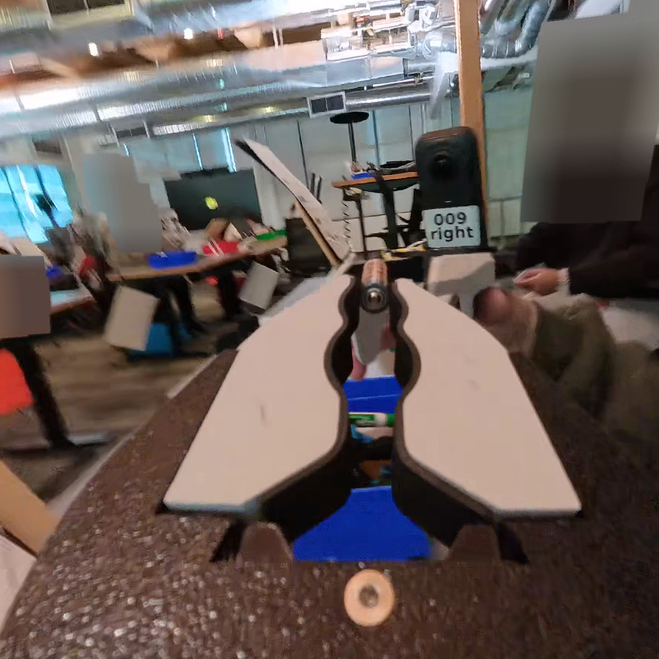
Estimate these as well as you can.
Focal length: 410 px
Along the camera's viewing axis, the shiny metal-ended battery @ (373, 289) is 13.3 centimeters out.
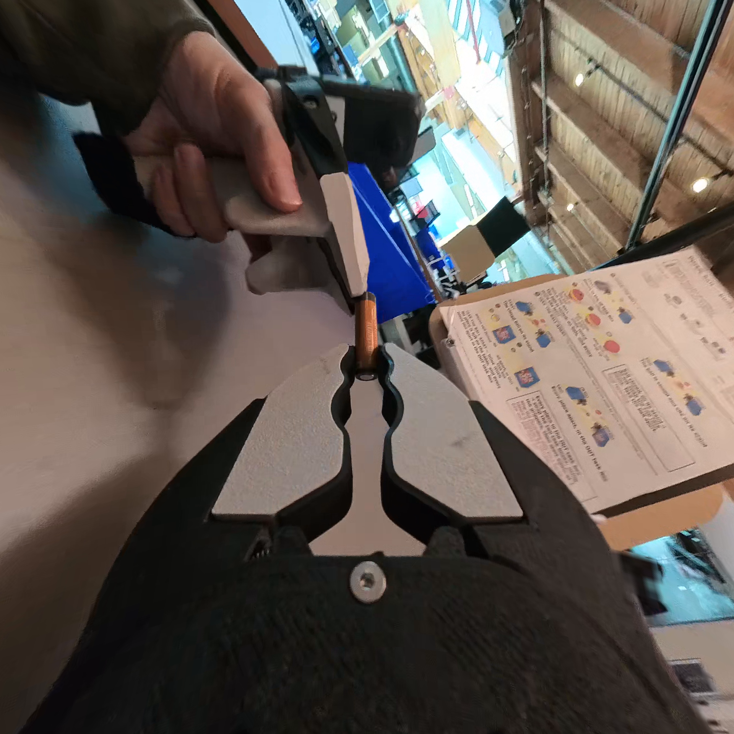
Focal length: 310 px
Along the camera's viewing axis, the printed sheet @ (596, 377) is 38.6 centimeters out.
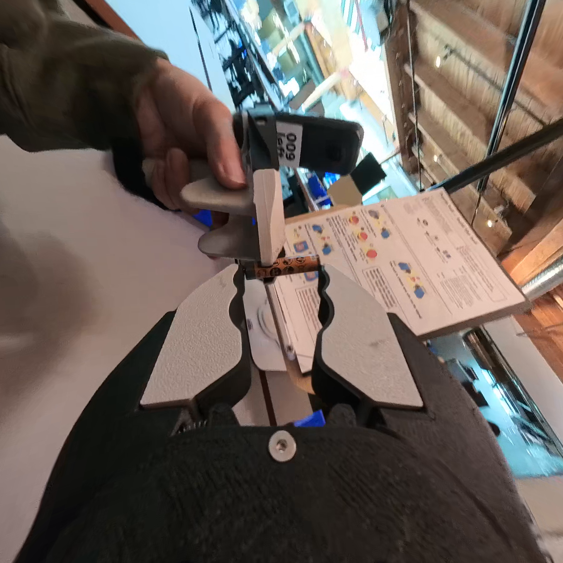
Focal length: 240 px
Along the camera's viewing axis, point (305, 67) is 480.7 centimeters out.
